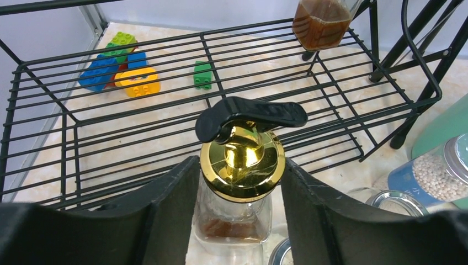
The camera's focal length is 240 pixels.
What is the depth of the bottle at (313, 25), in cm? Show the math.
Physical span ≈ 6.9 cm
Edges: (292, 25), (349, 25)
Span in pixels = 349 - 292 = 57 px
Distance from the camera = focal length × physical span / span in pixels = 240 × 6.9 / 57 = 29.1 cm
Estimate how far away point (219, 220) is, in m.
0.135
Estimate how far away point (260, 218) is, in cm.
14.1
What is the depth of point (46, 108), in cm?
42.2
